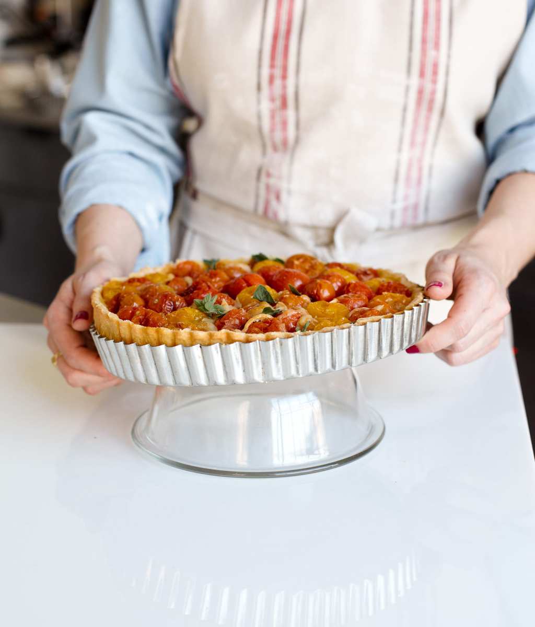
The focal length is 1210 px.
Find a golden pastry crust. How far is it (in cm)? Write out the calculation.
Location: (211, 336)
Opposite edges: (96, 326), (422, 299)
Span in pixels = √((422 - 96)² + (326 - 299)²) = 327 px
True span ≈ 23.9 cm
Distance = focal length × true span / span in pixels = 1210 × 23.9 / 327 = 88.4 cm
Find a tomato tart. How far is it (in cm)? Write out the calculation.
Location: (247, 300)
Opposite edges: (94, 310), (420, 290)
Span in pixels = √((420 - 94)² + (310 - 290)²) = 327 px
True span ≈ 25.1 cm
Distance = focal length × true span / span in pixels = 1210 × 25.1 / 327 = 92.9 cm
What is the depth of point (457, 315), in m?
0.94
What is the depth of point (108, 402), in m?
1.05
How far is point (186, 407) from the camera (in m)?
0.94
